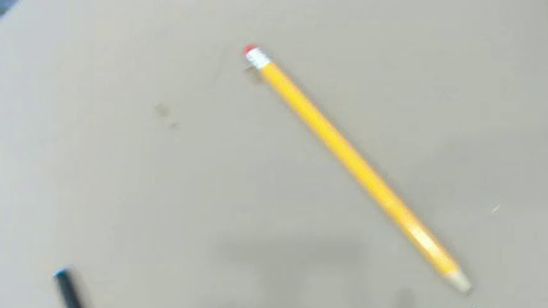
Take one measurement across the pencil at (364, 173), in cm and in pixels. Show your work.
Actual span ≈ 18.1 cm
Opposite edges: (249, 46), (469, 290)
Span in the image = sqrt((469 - 249)^2 + (290 - 46)^2) = 329 px
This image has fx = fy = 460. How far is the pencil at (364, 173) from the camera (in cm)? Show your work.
Depth = focal length * actual span / span in the image = 460 * 18.1 / 329 = 25.3 cm
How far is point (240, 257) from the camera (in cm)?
24.9
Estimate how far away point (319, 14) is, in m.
0.250
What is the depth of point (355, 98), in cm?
24.5
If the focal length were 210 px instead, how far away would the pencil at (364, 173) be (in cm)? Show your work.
Depth = focal length * actual span / span in the image = 210 * 18.1 / 329 = 11.6 cm
